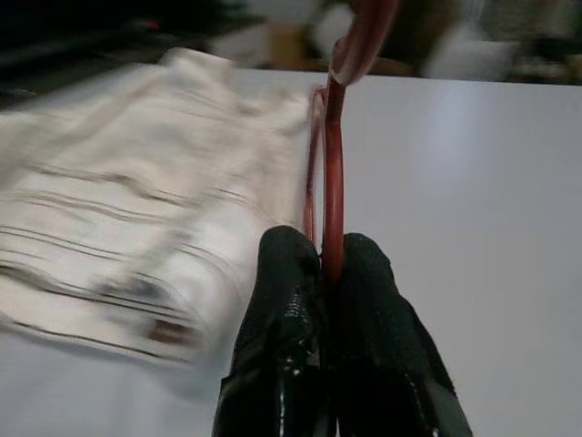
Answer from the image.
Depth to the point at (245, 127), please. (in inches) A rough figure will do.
about 15 in
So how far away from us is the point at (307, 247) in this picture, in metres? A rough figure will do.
about 0.08 m
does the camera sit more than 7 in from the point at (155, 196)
yes
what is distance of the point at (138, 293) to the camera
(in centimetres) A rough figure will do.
about 22 cm
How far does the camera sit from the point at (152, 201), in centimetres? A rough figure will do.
about 31 cm
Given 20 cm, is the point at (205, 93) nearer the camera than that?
no
